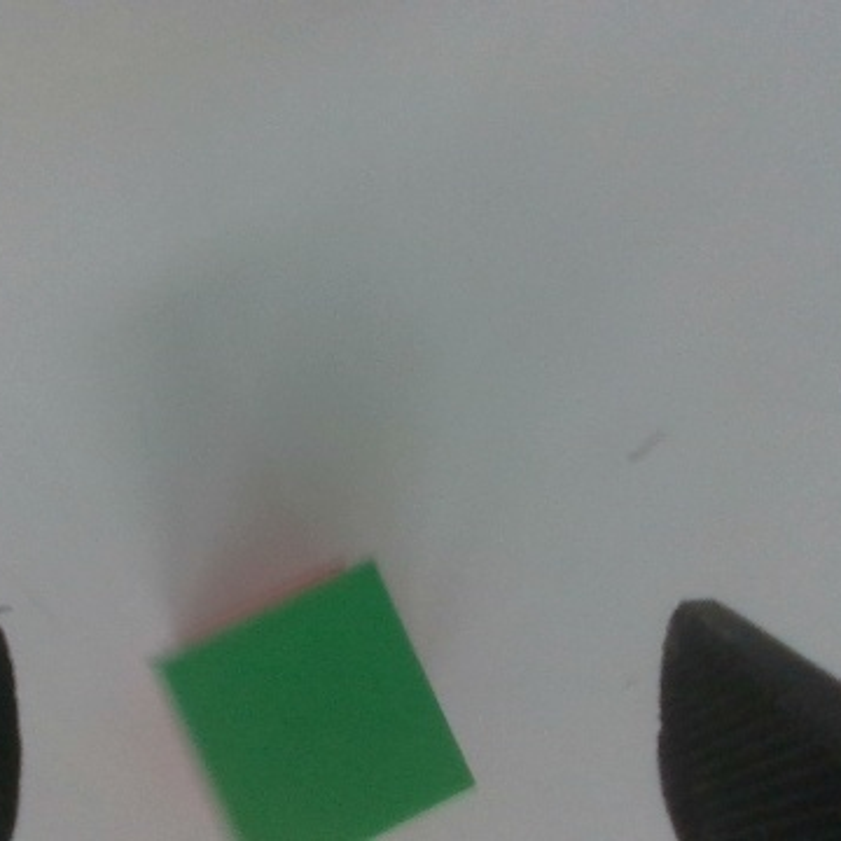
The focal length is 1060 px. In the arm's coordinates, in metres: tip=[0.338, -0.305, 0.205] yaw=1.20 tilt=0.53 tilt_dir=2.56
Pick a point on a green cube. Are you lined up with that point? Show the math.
Green cube: pixel (309, 709)
Going straight down, the gripper lands at: (275, 649)
Offset right in the image ~ 0.007 m
Offset up in the image ~ -0.011 m
Image right, in the arm's axes = (cos(yaw), sin(yaw)) = (cos(1.20), sin(1.20)) = (0.362, 0.932)
Image up, in the arm's axes = (-sin(yaw), cos(yaw)) = (-0.932, 0.362)
Move = offset right * image right + offset up * image up = 0.007 * (0.362, 0.932) + (-0.011) * (-0.932, 0.362) = (0.013, 0.003) m
Target = tip + move = (0.338, -0.305) + (0.013, 0.003) = (0.351, -0.302) m
Length of the move = sqrt(0.013**2 + 0.003**2) = 0.013 m
Lined up (within 0.02 m)? 0.013 < 0.02, so yes
